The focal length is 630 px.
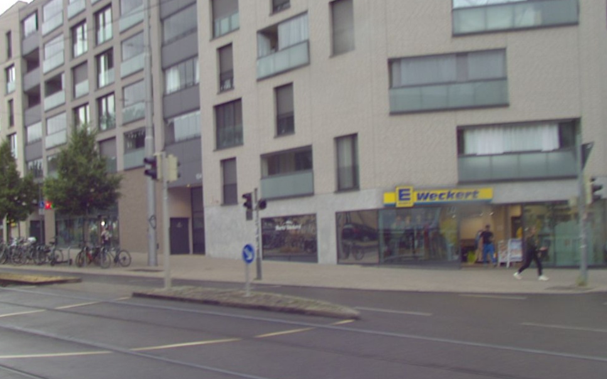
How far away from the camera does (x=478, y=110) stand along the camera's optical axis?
2615 cm

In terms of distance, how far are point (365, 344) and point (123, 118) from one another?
33329 mm

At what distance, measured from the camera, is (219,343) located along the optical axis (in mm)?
8973

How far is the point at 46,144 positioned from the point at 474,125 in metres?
33.5

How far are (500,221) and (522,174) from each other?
6.57 m

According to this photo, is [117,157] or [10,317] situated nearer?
[10,317]

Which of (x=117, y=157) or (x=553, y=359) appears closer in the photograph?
(x=553, y=359)

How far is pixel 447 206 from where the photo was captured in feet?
84.4

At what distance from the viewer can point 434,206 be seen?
1014 inches

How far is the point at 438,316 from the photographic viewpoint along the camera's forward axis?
1231 centimetres

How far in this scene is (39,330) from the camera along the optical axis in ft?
32.5

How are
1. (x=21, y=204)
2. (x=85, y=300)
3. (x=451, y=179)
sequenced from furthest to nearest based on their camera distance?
(x=21, y=204) → (x=451, y=179) → (x=85, y=300)

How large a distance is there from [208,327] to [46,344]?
105 inches

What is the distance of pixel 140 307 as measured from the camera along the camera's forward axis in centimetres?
1287

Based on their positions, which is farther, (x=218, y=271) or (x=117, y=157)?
(x=117, y=157)

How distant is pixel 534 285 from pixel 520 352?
1408cm

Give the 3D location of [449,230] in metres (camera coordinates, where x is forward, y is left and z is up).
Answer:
(66.99, -14.55, -4.19)

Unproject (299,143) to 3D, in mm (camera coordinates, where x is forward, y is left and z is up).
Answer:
(29002, 275, 2013)

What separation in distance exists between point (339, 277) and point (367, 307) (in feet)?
32.7

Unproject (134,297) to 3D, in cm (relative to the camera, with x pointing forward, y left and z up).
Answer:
(1518, 424, -261)

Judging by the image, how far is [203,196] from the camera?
3840 cm

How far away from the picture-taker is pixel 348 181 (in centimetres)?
2742

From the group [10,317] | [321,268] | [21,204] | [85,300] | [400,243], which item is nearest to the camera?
[10,317]
